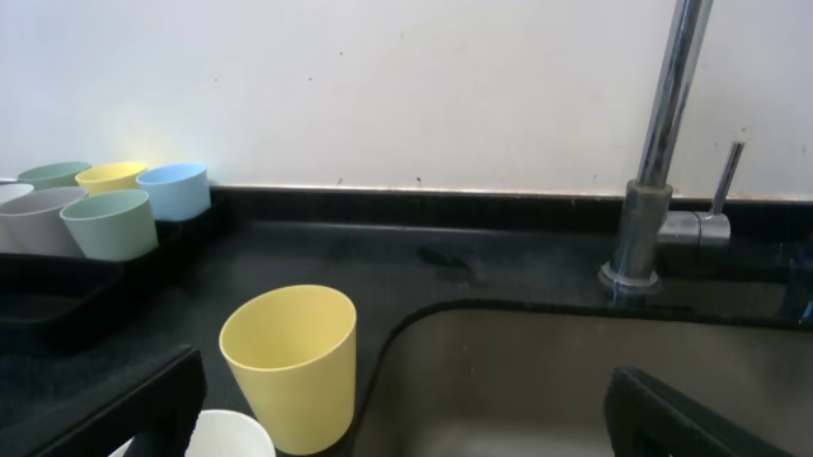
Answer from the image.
What's the lateral misalignment of the yellow cup seen at <288, 331> relative to the jaws?
Left 8.0 centimeters
Estimate how much forward motion is left before the fingertips draw even with the yellow cup seen at <288, 331>.
14.1 centimeters
